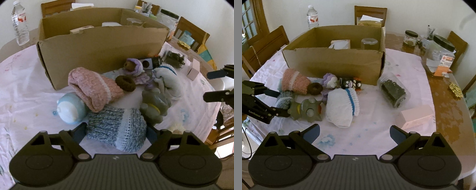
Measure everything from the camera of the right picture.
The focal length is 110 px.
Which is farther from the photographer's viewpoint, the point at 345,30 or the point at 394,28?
the point at 394,28

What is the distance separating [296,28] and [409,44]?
1687 millimetres

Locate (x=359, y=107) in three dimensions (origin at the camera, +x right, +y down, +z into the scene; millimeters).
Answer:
(9, 16, 229)

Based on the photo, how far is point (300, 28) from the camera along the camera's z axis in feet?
4.144

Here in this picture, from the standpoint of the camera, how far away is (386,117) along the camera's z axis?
0.773ft

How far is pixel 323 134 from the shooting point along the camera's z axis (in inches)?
8.38

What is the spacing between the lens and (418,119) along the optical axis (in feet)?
0.612

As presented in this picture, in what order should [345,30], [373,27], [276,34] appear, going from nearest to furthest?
[373,27], [345,30], [276,34]

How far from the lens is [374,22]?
488mm

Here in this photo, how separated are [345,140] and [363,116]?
6.5 centimetres

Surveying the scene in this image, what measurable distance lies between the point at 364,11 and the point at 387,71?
1.145 metres

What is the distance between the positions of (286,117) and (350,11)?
139.3 cm

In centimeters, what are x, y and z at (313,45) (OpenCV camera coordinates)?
(-18.1, -24.1, 40.7)

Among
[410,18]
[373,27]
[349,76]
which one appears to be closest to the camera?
[349,76]

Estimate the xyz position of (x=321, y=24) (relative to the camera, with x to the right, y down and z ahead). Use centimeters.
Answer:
(-48.1, -106.6, 121.0)

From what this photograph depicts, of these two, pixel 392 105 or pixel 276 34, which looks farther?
pixel 276 34

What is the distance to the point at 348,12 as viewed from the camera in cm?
102.8

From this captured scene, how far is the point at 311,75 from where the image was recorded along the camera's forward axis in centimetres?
31.0

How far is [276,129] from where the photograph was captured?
0.700 feet

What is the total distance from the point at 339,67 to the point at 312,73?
95mm

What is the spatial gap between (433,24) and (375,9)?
74.5 cm

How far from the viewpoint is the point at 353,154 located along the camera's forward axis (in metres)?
0.189

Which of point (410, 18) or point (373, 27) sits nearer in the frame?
point (373, 27)
